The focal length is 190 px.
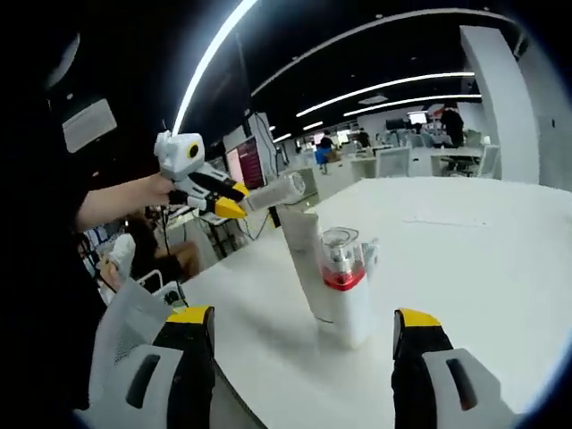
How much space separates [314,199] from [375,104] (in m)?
3.837

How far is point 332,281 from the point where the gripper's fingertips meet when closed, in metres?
0.052

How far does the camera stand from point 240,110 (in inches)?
21.06

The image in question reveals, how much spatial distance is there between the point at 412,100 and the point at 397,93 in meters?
0.507

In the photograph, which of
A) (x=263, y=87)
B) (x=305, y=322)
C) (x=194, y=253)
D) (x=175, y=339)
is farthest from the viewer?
(x=263, y=87)

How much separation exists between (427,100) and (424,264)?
6.014 metres

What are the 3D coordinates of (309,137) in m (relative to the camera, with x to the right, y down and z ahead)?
(0.374, -2.619, 5.361)

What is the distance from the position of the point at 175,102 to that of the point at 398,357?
372.4 centimetres

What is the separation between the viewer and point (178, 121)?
278.0cm

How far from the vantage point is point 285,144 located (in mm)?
5442

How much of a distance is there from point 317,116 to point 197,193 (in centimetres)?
584.4

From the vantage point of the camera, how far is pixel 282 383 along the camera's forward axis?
18.1 cm

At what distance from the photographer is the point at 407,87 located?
3.745m

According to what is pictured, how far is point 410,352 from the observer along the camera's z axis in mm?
55

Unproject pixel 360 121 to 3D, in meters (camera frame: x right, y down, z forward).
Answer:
(2.054, -3.281, 5.282)

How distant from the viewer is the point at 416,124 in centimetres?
384.6

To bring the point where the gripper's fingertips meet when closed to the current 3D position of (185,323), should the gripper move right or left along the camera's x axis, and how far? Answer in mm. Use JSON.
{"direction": "left", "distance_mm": 71}

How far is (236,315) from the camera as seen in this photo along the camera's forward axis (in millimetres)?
337

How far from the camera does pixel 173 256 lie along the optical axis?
1.367 m

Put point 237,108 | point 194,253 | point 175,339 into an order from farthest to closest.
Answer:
point 194,253 → point 237,108 → point 175,339

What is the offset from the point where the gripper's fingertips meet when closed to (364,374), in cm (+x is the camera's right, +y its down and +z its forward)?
(7.1, 13.3, 3.8)

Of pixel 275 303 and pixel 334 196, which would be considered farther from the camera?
pixel 334 196

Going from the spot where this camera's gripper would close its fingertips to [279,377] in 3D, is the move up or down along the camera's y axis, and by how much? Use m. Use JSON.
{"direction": "down", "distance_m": 0.155}

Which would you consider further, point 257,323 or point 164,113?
point 164,113

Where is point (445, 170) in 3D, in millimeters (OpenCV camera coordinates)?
(2528, -898, 2405)

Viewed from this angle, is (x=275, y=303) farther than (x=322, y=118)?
No

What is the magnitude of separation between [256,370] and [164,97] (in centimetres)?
352.5
